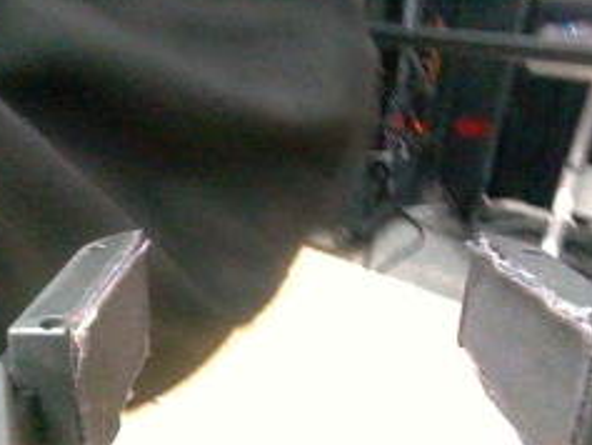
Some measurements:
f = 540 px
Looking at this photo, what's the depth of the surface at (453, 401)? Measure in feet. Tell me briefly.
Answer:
Roughly 1.6 feet from the viewpoint.
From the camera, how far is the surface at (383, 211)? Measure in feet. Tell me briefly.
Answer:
The camera is 7.3 feet from the surface at (383, 211).
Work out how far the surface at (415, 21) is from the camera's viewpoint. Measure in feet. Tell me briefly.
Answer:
I'd say 7.0 feet.
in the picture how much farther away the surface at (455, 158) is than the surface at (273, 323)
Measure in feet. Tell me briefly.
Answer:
by 5.0 feet
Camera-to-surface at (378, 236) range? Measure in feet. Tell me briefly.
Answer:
Depth: 7.3 feet.
